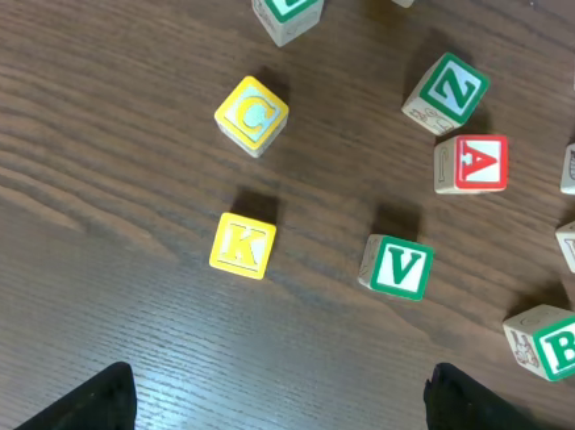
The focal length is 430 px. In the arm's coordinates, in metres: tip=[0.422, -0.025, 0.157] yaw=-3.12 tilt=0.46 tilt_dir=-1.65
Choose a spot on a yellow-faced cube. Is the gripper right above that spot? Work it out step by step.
Yellow-faced cube: at (244, 238)
Where the gripper would land: (263, 294)
Error right in the image ≈ -0.011 m
Error up in the image ≈ 0.033 m
Image right, in the arm's axes = (cos(yaw), sin(yaw)) = (cos(-3.12), sin(-3.12)) = (-1.000, -0.022)
Image up, in the arm's axes = (-sin(yaw), cos(yaw)) = (0.022, -1.000)
Move = error right × image right + error up × image up = -0.011 × (-1.000, -0.022) + 0.033 × (0.022, -1.000) = (0.012, -0.033) m
Target = tip + move = (0.422, -0.025) + (0.012, -0.033) = (0.434, -0.058) m
Length of the move = √(0.012² + (-0.033)²) = 0.035 m
Lined up (within 0.02 m)? 0.035 ≥ 0.02, so no
